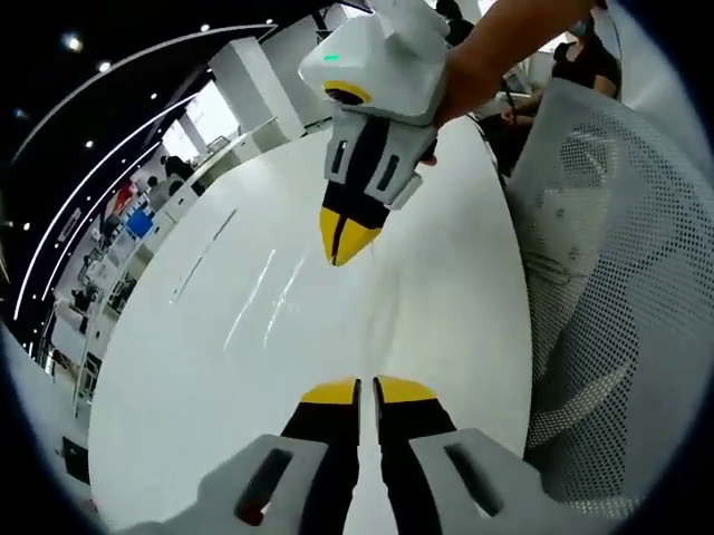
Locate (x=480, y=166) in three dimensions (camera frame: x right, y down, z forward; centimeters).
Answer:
(18.1, -16.0, 31.1)

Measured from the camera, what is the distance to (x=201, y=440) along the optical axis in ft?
0.585

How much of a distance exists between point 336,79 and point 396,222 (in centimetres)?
21.1

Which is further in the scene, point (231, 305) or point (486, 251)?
point (231, 305)

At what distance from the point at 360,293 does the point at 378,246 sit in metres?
0.065

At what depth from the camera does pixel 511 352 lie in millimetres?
152

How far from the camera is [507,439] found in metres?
0.112

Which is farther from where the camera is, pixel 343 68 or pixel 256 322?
pixel 256 322

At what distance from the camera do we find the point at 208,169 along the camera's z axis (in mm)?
2387

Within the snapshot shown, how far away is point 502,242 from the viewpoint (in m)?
0.217

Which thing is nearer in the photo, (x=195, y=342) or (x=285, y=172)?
(x=195, y=342)

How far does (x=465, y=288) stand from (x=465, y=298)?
0.035ft

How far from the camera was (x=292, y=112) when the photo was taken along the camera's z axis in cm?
343.3

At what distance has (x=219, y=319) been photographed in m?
0.300

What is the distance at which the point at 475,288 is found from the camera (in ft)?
0.653

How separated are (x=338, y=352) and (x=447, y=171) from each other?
30.2 centimetres

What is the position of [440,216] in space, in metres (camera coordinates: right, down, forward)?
(0.093, -0.064, 0.272)
